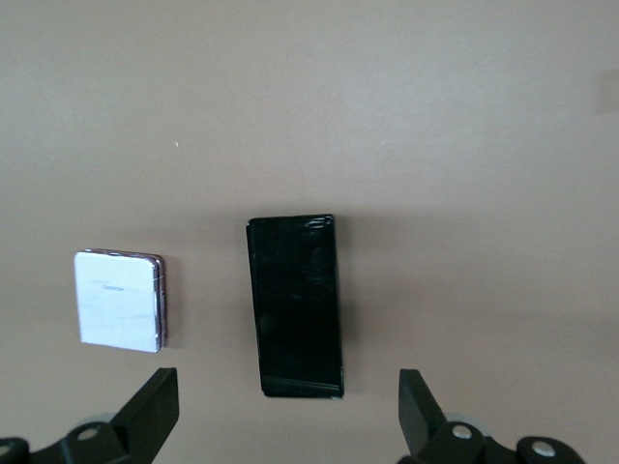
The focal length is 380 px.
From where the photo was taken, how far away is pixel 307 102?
28.7 cm

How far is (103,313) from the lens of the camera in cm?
32.7

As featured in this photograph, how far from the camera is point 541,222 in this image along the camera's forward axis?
11.19 inches

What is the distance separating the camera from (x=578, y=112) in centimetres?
26.7

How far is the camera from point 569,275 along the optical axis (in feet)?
0.947

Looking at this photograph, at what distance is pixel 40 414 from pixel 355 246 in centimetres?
35.8

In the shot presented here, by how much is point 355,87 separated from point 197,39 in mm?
128

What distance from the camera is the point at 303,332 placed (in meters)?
0.304

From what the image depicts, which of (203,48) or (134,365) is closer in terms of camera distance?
(203,48)

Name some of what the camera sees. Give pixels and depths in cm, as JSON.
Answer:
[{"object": "small squarish pale lavender-white phone", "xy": [119, 301], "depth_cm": 32.2}]

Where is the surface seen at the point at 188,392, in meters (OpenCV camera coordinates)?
(-0.117, 0.147, 0.349)

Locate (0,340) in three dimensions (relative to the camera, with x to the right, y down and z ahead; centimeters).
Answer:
(-30.4, 10.2, 36.2)

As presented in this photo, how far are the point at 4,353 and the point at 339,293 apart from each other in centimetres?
33.5

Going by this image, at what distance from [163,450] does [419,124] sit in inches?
14.96

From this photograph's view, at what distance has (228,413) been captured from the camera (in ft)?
1.141

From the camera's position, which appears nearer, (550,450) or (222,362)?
(550,450)

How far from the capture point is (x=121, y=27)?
0.293m

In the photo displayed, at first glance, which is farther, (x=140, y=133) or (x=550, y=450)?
(x=140, y=133)
